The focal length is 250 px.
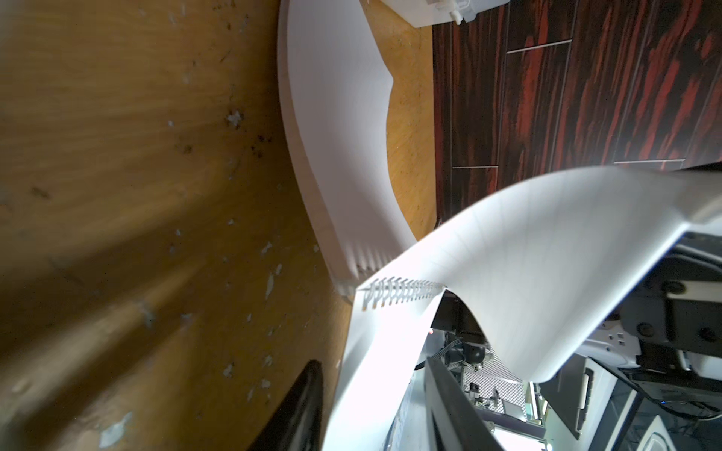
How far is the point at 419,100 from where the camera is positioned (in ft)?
1.491

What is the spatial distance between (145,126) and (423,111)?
0.482m

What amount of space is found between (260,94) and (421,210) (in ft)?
1.422

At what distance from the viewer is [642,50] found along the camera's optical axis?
0.455m

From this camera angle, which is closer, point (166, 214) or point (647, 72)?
point (166, 214)

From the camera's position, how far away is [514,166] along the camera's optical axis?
0.605 m

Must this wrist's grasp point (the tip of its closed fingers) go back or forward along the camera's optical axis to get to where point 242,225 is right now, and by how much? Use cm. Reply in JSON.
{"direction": "forward", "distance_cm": 2.6}

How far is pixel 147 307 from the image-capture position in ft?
0.283

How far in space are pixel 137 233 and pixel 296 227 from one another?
0.269 feet

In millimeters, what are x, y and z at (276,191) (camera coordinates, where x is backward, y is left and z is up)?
(-141, 50, 18)

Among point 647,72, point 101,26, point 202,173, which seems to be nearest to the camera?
point 101,26

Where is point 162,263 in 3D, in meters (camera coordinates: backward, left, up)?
(-0.089, 0.072, -0.012)

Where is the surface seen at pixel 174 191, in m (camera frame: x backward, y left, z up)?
(-0.092, 0.070, 0.012)

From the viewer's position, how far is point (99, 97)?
7.3cm

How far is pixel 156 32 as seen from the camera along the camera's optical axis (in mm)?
85

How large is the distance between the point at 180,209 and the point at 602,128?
0.721 meters

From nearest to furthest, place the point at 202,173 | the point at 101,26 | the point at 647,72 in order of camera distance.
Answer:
the point at 101,26
the point at 202,173
the point at 647,72

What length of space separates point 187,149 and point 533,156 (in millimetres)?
678

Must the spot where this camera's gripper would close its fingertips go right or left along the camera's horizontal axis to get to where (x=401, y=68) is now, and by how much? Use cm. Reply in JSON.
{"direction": "right", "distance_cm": 4.7}

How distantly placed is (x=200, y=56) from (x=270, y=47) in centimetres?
4.5

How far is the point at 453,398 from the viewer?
0.072 meters

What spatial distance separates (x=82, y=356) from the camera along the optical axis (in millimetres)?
72

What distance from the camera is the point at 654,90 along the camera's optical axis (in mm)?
469

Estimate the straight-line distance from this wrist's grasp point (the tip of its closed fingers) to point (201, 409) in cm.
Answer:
7.4

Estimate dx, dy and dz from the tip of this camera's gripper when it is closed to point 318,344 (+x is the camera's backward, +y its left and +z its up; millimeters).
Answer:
(-96, 36, -33)

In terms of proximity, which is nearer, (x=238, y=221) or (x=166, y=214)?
(x=166, y=214)

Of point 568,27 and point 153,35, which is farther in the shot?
point 568,27
